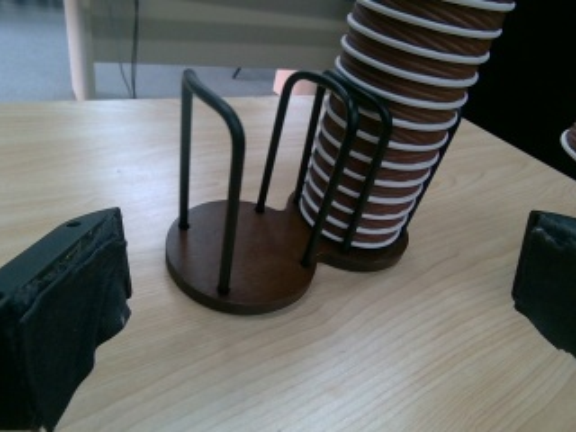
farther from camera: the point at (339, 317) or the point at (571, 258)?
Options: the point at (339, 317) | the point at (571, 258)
the point at (339, 317)

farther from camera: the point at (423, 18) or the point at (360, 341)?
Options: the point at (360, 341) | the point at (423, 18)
the point at (360, 341)

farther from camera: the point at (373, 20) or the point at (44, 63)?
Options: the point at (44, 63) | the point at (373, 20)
the point at (44, 63)

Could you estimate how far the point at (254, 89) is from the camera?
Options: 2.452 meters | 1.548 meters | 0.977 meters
2.452 meters

